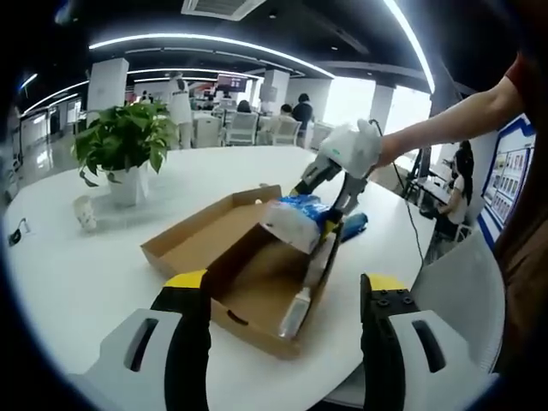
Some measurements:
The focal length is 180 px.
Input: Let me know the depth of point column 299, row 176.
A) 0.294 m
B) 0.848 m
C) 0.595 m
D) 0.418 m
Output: B) 0.848 m
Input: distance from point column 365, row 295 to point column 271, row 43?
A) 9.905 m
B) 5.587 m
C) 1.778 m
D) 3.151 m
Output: B) 5.587 m
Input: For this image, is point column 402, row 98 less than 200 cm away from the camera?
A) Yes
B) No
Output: B) No
